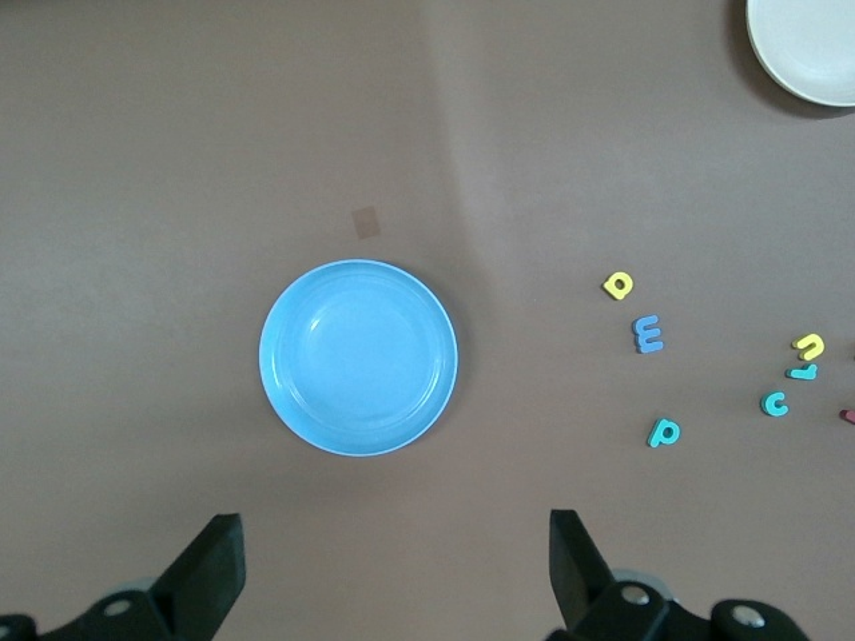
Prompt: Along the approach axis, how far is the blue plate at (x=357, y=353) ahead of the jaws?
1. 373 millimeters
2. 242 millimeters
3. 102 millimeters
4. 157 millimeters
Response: 1

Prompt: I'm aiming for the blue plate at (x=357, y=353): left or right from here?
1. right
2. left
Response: 2

